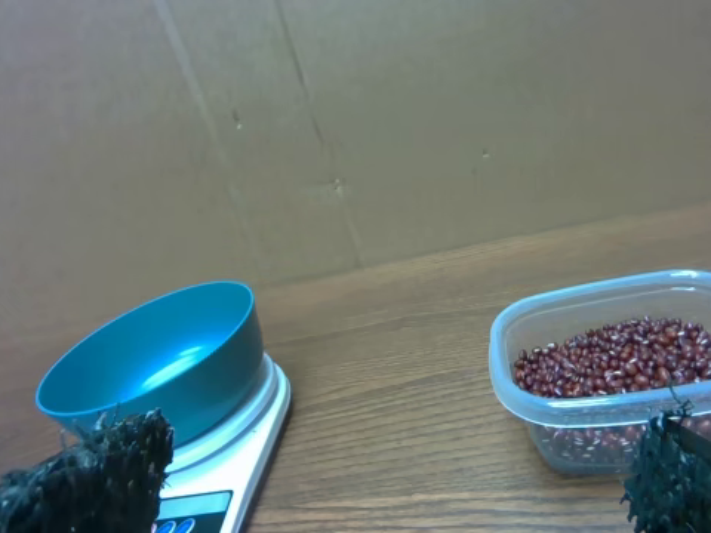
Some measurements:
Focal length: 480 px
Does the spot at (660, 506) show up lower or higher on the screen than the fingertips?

lower

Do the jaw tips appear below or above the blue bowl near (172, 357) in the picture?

below

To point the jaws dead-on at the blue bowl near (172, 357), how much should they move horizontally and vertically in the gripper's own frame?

left 22.2 centimeters / down 19.4 centimeters

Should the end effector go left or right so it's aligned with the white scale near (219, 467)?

left

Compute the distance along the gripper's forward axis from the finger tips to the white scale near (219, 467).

around 18.1 centimeters

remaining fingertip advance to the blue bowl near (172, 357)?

around 29.7 centimeters

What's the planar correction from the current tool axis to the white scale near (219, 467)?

left 13.7 centimeters / down 20.6 centimeters

